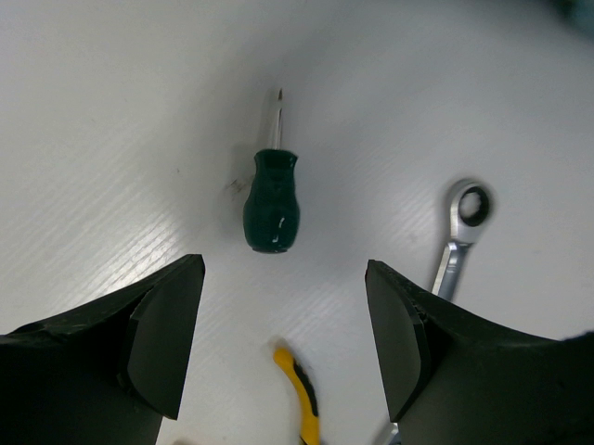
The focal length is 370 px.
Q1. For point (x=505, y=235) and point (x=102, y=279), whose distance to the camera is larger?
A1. Point (x=505, y=235).

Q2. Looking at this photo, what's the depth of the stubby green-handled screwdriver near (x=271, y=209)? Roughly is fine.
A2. About 21cm.

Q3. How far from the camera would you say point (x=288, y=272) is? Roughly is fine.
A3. About 25cm.

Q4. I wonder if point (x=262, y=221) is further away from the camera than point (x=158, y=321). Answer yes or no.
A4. Yes.

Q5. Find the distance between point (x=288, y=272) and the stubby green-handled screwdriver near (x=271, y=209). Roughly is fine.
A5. About 6cm.

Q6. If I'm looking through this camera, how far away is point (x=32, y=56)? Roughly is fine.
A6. About 20cm.

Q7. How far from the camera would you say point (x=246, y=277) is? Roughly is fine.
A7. About 24cm.

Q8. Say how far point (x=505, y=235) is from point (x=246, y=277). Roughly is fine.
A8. About 20cm.

